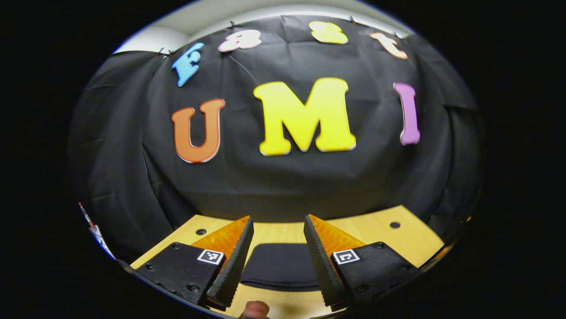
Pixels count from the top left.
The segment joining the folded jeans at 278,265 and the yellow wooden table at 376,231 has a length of 375 mm.
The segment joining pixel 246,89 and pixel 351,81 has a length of 383 mm.
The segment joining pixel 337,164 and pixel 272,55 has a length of 518 mm.
